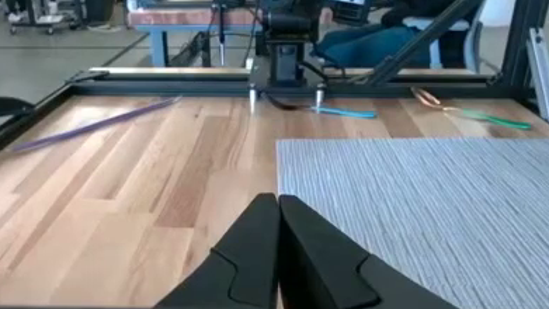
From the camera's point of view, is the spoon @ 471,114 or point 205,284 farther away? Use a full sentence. Of point 205,284 and the spoon @ 471,114, the more distant from the viewpoint is the spoon @ 471,114.
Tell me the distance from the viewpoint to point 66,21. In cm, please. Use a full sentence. From the viewpoint of this photo, point 66,21 is 458.9 centimetres away.
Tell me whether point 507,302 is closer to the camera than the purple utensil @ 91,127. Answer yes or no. yes
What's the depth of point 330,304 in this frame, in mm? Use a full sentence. From where the picture was taken, point 330,304 is about 67 millimetres away.
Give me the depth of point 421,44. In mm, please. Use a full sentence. The range from the camera to point 421,44 is 715 millimetres.
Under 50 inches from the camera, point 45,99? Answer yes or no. yes
